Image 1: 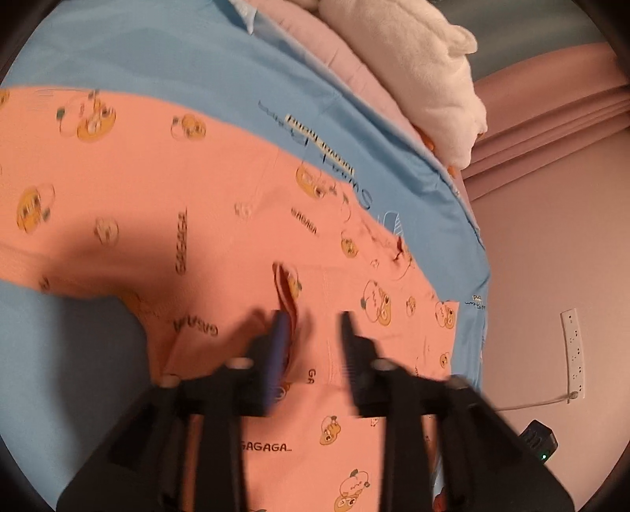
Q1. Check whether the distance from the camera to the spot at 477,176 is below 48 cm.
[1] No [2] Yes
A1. 1

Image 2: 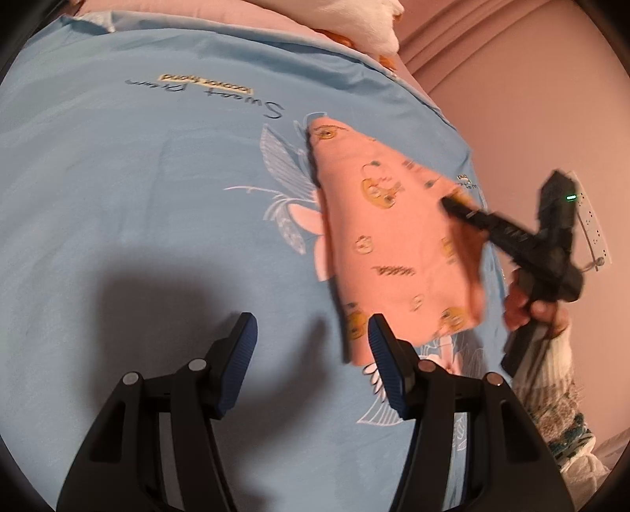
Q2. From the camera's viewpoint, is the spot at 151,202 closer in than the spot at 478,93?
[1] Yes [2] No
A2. 1

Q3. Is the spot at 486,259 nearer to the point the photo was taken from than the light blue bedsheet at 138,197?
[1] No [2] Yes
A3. 1

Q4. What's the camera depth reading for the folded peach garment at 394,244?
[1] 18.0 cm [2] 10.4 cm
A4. 1

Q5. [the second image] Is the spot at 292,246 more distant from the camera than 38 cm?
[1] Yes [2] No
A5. 2

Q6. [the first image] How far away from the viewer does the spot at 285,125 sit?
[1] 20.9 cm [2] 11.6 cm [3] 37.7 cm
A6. 1

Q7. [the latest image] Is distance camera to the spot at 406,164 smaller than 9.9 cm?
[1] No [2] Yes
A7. 1

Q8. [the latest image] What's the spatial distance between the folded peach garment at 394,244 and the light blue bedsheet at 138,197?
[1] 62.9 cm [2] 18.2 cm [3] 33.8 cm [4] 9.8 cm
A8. 2

